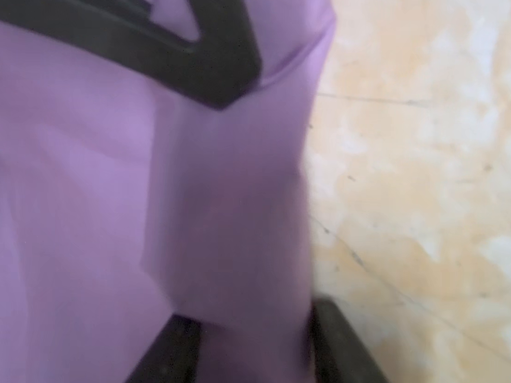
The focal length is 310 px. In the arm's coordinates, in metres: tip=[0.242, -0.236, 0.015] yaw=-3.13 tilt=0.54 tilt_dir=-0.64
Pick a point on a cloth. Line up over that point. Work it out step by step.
Cloth: at (67, 206)
Spot straight below the gripper: (260, 309)
Gap right in the image ≈ -0.079 m
Gap up in the image ≈ 0.024 m
Image right, in the arm's axes = (cos(yaw), sin(yaw)) = (cos(-3.13), sin(-3.13)) = (-1.000, -0.012)
Image up, in the arm's axes = (-sin(yaw), cos(yaw)) = (0.012, -1.000)
Move = gap right · image right + gap up · image up = -0.079 · (-1.000, -0.012) + 0.024 · (0.012, -1.000) = (0.079, -0.023) m
Target = tip + move = (0.242, -0.236) + (0.079, -0.023) = (0.321, -0.259) m
Distance to move = √(0.079² + (-0.023)²) = 0.082 m
Lined up before the move (within 0.02 m)? 0.082 ≥ 0.02, so no
